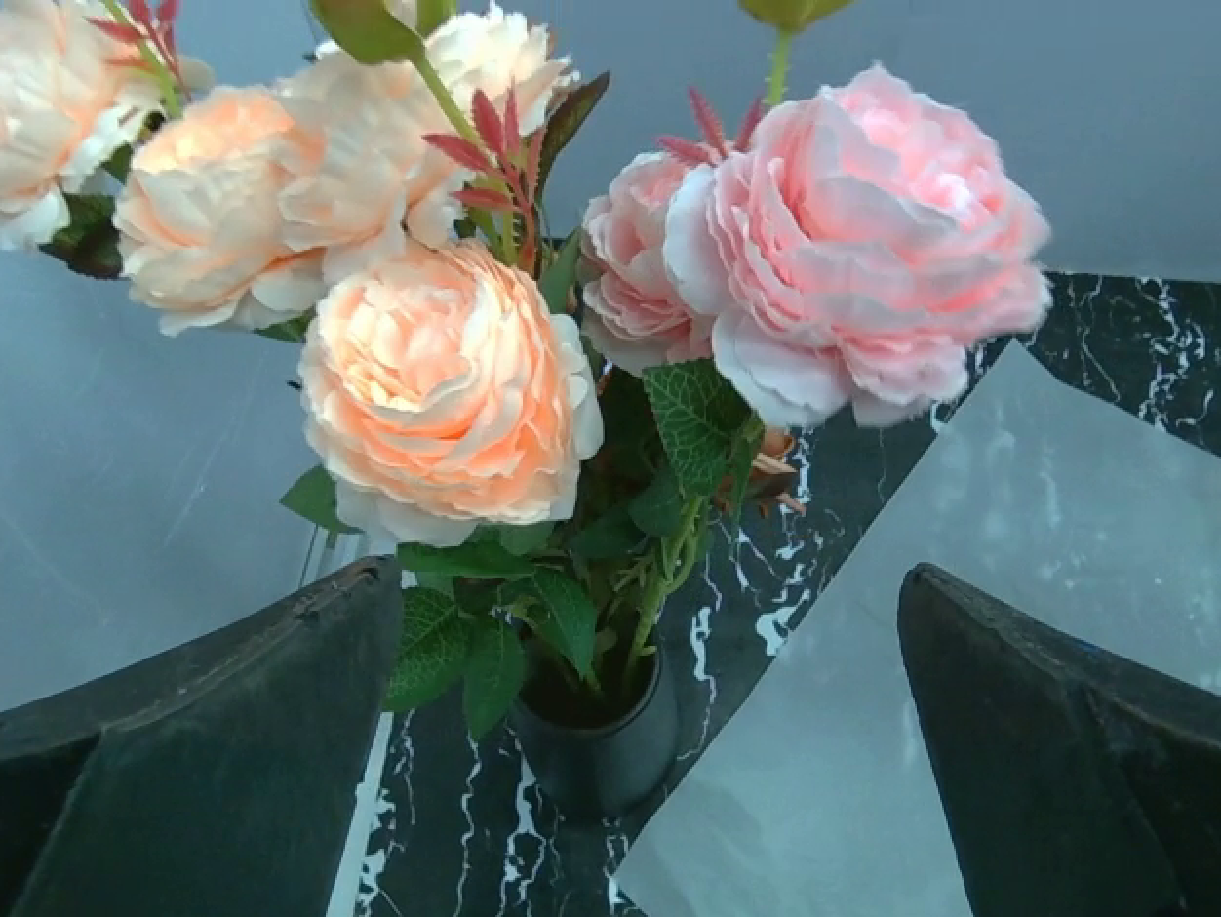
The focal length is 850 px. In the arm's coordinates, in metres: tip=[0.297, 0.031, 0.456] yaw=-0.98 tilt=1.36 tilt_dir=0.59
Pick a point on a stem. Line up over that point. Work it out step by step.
Stem: at (781, 43)
Going straight down, the gripper lands at: (638, 827)
Error right in the picture ≈ 0.026 m
Error up in the picture ≈ 0.109 m
Picture right, in the arm's axes = (cos(yaw), sin(yaw)) = (cos(-0.98), sin(-0.98)) = (0.557, -0.830)
Picture up, in the arm's axes = (-sin(yaw), cos(yaw)) = (0.830, 0.557)
Move = error right × picture right + error up × picture up = 0.026 × (0.557, -0.830) + 0.109 × (0.830, 0.557) = (0.105, 0.039) m
Target = tip + move = (0.297, 0.031) + (0.105, 0.039) = (0.402, 0.070) m
Distance to move = √(0.105² + 0.039²) = 0.112 m
Lined up to begin with (within 0.02 m)? 0.112 ≥ 0.02, so no
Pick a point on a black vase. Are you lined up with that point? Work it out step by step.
Black vase: at (597, 765)
Going straight down, the gripper lands at: (638, 827)
Error right in the picture ≈ -0.020 m
Error up in the picture ≈ 0.013 m
Picture right, in the arm's axes = (cos(yaw), sin(yaw)) = (cos(-0.98), sin(-0.98)) = (0.557, -0.830)
Picture up, in the arm's axes = (-sin(yaw), cos(yaw)) = (0.830, 0.557)
Move = error right × picture right + error up × picture up = -0.020 × (0.557, -0.830) + 0.013 × (0.830, 0.557) = (0.000, 0.024) m
Target = tip + move = (0.297, 0.031) + (0.000, 0.024) = (0.297, 0.055) m
Distance to move = √(0.000² + 0.024²) = 0.024 m
Lined up (within 0.02 m)? 0.024 ≥ 0.02, so no
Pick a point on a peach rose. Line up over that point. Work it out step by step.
Peach rose: at (447, 389)
Going straight down, the gripper lands at: (638, 827)
Error right in the picture ≈ -0.041 m
Error up in the picture ≈ 0.042 m
Picture right, in the arm's axes = (cos(yaw), sin(yaw)) = (cos(-0.98), sin(-0.98)) = (0.557, -0.830)
Picture up, in the arm's axes = (-sin(yaw), cos(yaw)) = (0.830, 0.557)
Move = error right × picture right + error up × picture up = -0.041 × (0.557, -0.830) + 0.042 × (0.830, 0.557) = (0.012, 0.057) m
Target = tip + move = (0.297, 0.031) + (0.012, 0.057) = (0.309, 0.088) m
Distance to move = √(0.012² + 0.057²) = 0.058 m
Lined up to begin with (within 0.02 m)? 0.058 ≥ 0.02, so no
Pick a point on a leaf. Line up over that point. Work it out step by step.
Leaf: at (494, 674)
Going straight down, the gripper lands at: (638, 827)
Error right in the picture ≈ -0.050 m
Error up in the picture ≈ 0.020 m
Picture right, in the arm's axes = (cos(yaw), sin(yaw)) = (cos(-0.98), sin(-0.98)) = (0.557, -0.830)
Picture up, in the arm's axes = (-sin(yaw), cos(yaw)) = (0.830, 0.557)
Move = error right × picture right + error up × picture up = -0.050 × (0.557, -0.830) + 0.020 × (0.830, 0.557) = (-0.011, 0.053) m
Target = tip + move = (0.297, 0.031) + (-0.011, 0.053) = (0.286, 0.084) m
Distance to move = √((-0.011)² + 0.053²) = 0.054 m
Lined up to begin with (within 0.02 m)? 0.054 ≥ 0.02, so no
